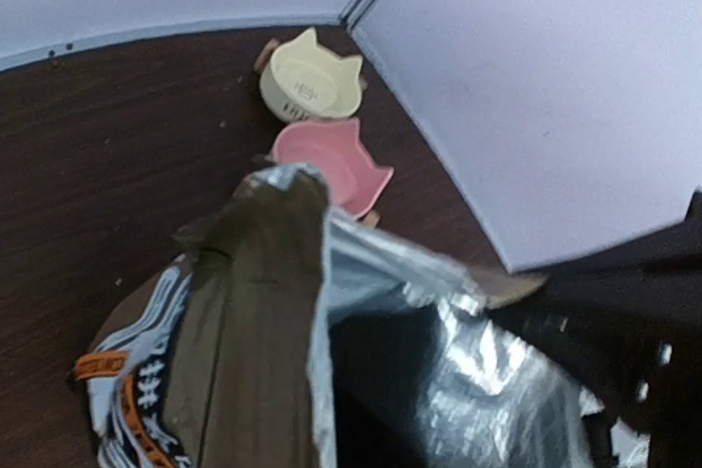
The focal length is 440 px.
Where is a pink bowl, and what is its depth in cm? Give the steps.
Location: (329, 146)
Opposite edges: (293, 123), (383, 187)
Span in the image = √((383 − 293)² + (187 − 123)²) = 110 px
Real span ≈ 12.3 cm
Depth = focal length × real span / span in the image = 440 × 12.3 / 110 = 49.2 cm
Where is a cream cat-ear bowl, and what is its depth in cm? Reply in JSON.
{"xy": [309, 82], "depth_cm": 54.0}
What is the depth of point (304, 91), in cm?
53.0
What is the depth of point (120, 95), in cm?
42.4
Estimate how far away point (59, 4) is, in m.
0.363
